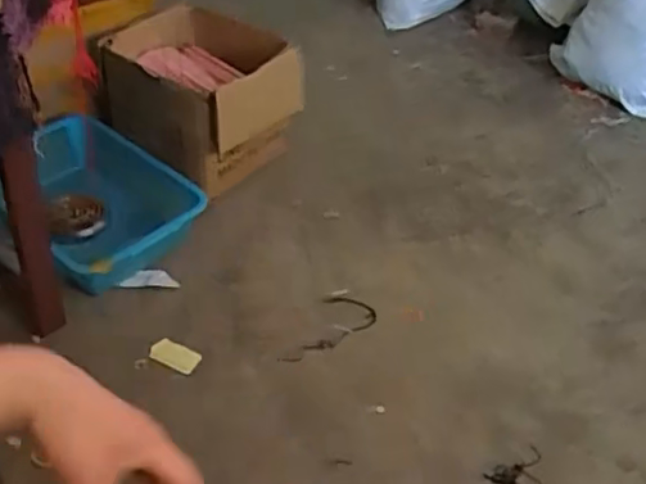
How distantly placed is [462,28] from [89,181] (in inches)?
53.02

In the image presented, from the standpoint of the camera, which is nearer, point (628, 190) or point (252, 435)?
point (252, 435)

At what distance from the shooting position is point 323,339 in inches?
53.39

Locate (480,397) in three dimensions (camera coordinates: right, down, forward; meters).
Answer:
(0.267, 0.258, 1.301)

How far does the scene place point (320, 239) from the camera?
1516mm

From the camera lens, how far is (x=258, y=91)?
56.08 inches

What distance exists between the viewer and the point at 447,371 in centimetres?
133.0

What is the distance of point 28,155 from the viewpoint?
3.681 ft

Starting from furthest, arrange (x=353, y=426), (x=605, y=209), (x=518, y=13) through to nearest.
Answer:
(x=518, y=13) → (x=605, y=209) → (x=353, y=426)

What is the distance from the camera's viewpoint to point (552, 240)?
1.60 metres

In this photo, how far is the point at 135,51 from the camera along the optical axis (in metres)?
1.59

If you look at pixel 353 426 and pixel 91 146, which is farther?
pixel 91 146

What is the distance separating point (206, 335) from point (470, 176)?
0.73 m

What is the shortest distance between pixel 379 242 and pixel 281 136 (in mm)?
344

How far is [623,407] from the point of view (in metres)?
1.30

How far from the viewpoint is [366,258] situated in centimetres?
150.8

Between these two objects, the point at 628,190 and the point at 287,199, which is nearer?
the point at 287,199

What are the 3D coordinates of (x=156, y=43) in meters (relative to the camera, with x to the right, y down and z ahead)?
(-0.372, -0.444, 1.602)

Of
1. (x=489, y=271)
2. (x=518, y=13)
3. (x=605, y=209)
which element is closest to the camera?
(x=489, y=271)

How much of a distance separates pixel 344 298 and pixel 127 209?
491mm

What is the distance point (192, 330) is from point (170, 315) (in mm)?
57

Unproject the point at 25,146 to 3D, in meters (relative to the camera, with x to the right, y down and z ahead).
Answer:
(-0.450, -0.145, 1.099)

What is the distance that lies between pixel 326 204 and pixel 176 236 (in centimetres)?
33.1
